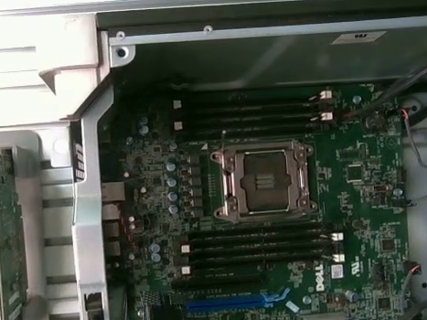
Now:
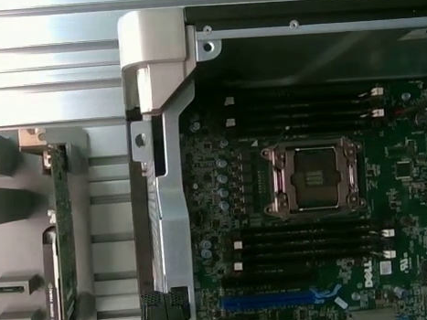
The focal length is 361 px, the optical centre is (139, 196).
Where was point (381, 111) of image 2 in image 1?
[330, 114]
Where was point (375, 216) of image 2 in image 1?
[326, 219]
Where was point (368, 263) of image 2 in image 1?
[320, 267]
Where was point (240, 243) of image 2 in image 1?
[187, 247]
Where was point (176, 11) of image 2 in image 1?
[88, 17]
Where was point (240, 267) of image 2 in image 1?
[187, 271]
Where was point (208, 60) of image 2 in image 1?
[122, 66]
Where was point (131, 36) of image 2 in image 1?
[46, 42]
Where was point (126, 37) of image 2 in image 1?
[42, 44]
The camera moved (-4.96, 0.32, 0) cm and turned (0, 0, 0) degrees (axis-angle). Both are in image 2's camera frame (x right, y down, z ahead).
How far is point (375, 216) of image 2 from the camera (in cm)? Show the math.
Match in image 1: (326, 219)
Lens distortion: small
Without the rotation = (326, 219) rotated by (0, 0, 0) degrees = (326, 219)
Parallax in x = 326 - 375 = -49 px
Pixels from centre = 326 - 139 = 187 px
Depth = (focal length * move right - pixels from centre * move ahead) / parallax = (361 * (-4.96) - 187 * 0) / (-49) = (-1790.56 - 0) / (-49) = -1790.56 / (-49) = 36.5 cm
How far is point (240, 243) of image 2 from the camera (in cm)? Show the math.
Match in image 1: (187, 247)
Lens distortion: small
Without the rotation = (187, 247) rotated by (0, 0, 0) degrees = (187, 247)
Parallax in x = 187 - 240 = -53 px
Pixels from centre = 187 - 139 = 48 px
Depth = (focal length * move right - pixels from centre * move ahead) / parallax = (361 * (-4.96) - 48 * 0) / (-53) = (-1790.56 - 0) / (-53) = -1790.56 / (-53) = 33.8 cm
